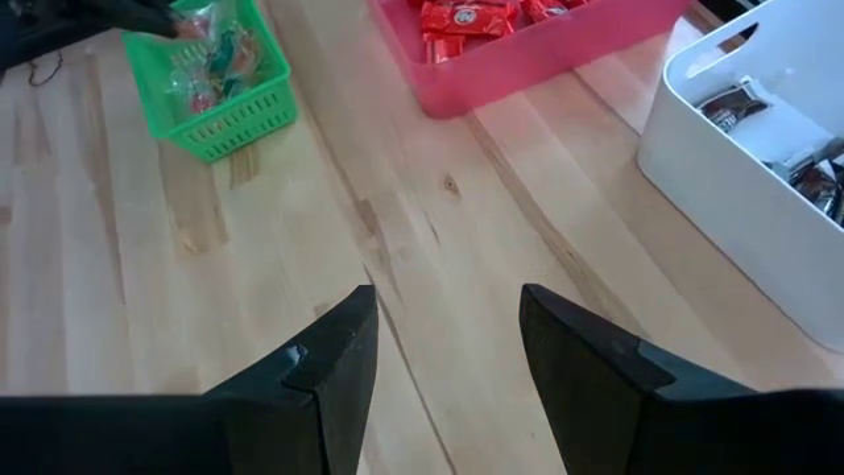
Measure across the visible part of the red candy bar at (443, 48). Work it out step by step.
True span ≈ 3.1 cm
Opposite edges: (426, 48), (462, 48)
Apparent span = 462 - 426 = 36 px
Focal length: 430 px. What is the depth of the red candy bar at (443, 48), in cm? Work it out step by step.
Depth = focal length · true span / apparent span = 430 · 3.1 / 36 = 37.0 cm
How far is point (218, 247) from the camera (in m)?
0.33
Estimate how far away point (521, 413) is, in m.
0.25
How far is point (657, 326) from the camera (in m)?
0.26
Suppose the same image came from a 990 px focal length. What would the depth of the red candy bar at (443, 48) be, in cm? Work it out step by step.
Depth = focal length · true span / apparent span = 990 · 3.1 / 36 = 85.2 cm
